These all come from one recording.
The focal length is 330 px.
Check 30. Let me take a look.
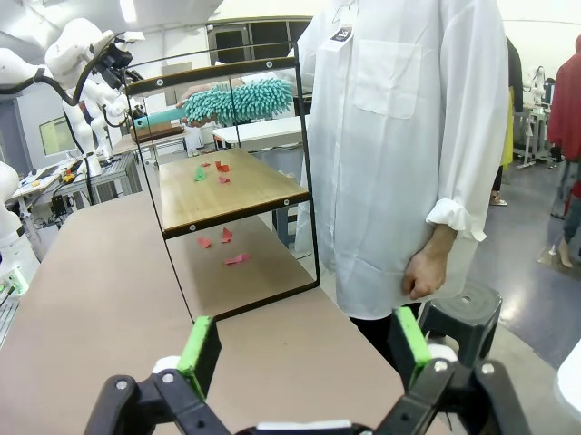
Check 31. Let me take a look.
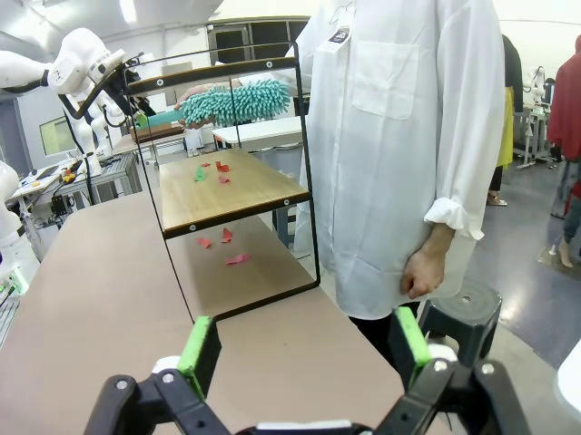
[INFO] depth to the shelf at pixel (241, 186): 50.3 cm
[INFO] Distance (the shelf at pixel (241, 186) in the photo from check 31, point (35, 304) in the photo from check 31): 51.4 cm
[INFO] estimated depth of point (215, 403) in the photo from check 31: 33.3 cm
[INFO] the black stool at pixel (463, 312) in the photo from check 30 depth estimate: 93.9 cm
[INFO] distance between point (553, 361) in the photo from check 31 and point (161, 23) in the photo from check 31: 646.4 cm
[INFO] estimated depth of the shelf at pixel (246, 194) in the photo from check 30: 46.7 cm
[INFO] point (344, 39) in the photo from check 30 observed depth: 52.6 cm
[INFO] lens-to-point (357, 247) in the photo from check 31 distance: 62.6 cm
